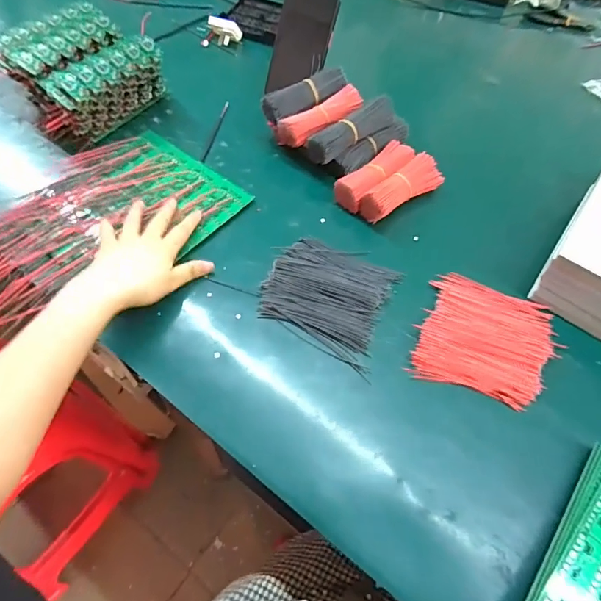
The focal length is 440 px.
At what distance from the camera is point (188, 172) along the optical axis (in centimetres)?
54.8

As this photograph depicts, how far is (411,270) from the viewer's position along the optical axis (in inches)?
19.07

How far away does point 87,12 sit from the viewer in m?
0.580

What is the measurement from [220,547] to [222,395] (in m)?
0.684

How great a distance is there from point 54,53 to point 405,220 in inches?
18.78

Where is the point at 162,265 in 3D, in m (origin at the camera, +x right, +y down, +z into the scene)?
(-0.138, -0.035, 0.434)

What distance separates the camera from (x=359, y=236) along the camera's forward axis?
515 mm

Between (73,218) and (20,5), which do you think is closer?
(73,218)

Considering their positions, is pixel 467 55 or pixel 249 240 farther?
pixel 467 55

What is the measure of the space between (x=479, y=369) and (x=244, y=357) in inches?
9.12

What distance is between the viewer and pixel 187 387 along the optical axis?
1.324 ft

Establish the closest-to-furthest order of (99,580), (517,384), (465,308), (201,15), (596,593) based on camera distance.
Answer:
(596,593), (517,384), (465,308), (201,15), (99,580)

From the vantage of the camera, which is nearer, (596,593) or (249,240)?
(596,593)

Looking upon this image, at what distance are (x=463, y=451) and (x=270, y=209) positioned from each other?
340mm

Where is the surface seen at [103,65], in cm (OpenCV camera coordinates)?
(-24.0, -28.7, 53.1)

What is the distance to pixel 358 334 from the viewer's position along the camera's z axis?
1.458ft

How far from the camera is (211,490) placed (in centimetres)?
98.2

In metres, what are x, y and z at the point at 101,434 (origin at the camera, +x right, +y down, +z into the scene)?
(-0.373, 0.251, 0.813)

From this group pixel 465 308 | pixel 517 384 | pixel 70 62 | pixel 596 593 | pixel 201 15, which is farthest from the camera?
pixel 201 15

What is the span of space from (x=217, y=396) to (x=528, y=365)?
11.88 inches

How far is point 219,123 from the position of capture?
0.608 m

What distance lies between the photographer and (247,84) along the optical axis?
65.7 cm

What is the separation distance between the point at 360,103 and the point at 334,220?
0.550 feet
